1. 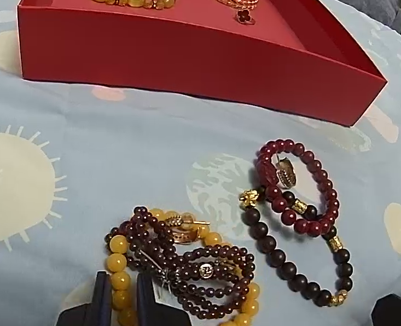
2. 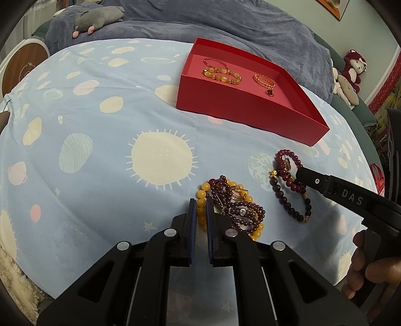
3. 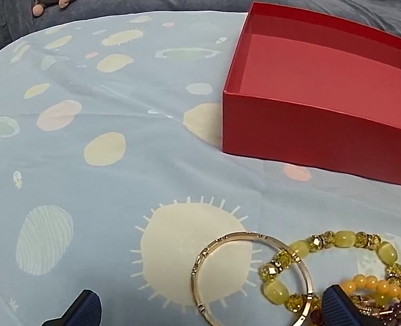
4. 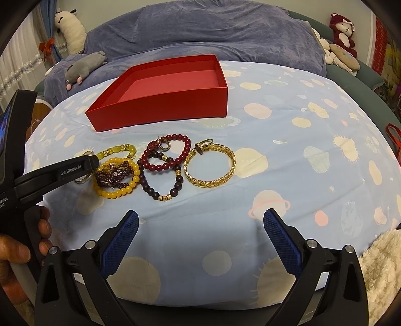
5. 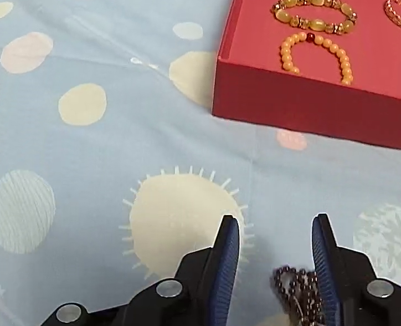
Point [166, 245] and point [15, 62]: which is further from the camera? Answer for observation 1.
point [15, 62]
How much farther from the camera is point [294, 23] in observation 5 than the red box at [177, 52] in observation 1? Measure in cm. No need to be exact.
8 cm
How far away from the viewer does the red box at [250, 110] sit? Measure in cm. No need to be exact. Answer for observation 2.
18 cm
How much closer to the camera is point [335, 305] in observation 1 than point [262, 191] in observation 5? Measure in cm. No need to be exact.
4 cm
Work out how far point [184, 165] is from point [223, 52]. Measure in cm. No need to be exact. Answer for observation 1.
7 cm
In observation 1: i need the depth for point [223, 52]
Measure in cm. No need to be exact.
18 cm
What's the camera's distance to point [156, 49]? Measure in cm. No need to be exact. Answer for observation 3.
31 cm
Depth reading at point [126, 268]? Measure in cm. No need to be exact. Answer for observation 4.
11 cm
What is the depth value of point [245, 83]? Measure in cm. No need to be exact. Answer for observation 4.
31 cm
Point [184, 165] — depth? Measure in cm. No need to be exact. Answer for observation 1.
17 cm
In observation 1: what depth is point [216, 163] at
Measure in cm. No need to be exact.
18 cm
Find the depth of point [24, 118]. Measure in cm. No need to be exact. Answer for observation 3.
24 cm
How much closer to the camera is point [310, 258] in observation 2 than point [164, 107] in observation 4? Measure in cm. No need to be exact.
9 cm
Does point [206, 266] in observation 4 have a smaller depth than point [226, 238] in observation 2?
no
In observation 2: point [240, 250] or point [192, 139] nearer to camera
point [240, 250]
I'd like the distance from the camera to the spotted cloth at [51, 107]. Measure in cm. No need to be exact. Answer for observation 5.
21 cm
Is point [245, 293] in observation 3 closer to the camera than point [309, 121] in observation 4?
yes
